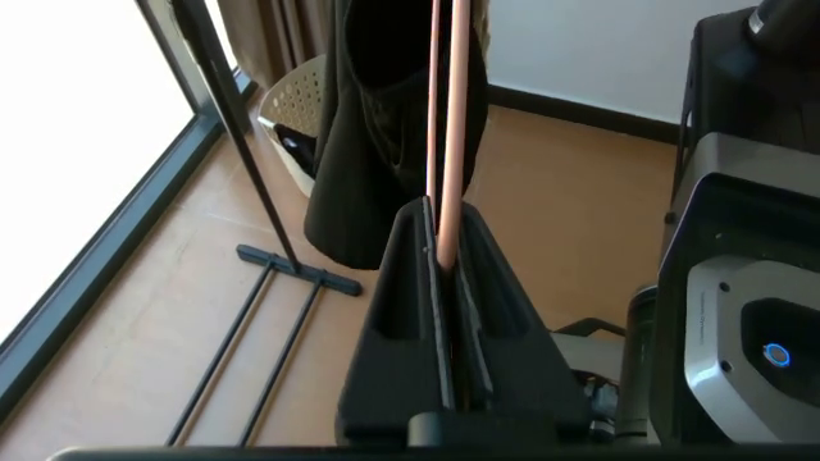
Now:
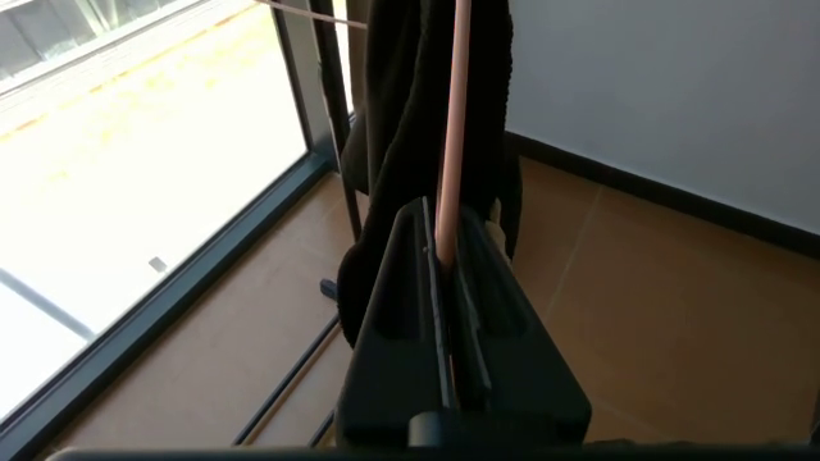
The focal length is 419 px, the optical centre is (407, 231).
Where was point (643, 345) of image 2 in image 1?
[550, 246]
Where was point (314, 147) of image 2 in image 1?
[201, 109]
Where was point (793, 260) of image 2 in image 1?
[661, 150]
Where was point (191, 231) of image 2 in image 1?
[76, 221]
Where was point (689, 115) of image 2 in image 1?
[563, 27]
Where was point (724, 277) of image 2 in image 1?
[609, 174]
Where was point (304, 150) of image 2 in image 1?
[191, 115]
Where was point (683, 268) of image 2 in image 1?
[575, 172]
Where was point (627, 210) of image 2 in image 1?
[522, 127]
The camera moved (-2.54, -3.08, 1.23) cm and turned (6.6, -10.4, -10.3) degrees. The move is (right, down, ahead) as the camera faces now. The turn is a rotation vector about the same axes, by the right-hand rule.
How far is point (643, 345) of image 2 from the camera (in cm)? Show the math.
Match in image 1: (550, 246)
Lens distortion: small
Corrected for the turn = (550, 246) rotated by (-6.6, 10.4, 10.3) degrees = (634, 333)
Parallax in y = 333 − 345 = -12 px
Pixels from centre = 333 − 231 = 102 px
Depth = (focal length × move down − pixels from centre × move ahead) / parallax = (419 × (-3.08) − 102 × 1.23) / (-12) = (-1290.52 − 125.46) / (-12) = -1415.98 / (-12) = 118.0 cm
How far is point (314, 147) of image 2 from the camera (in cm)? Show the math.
Match in image 1: (201, 109)
Lens distortion: small
Corrected for the turn = (201, 109) rotated by (-6.6, 10.4, 10.3) degrees = (311, 141)
Parallax in y = 141 − 147 = -6 px, too small to triangulate
Estimated depth ≈ 166.0 cm
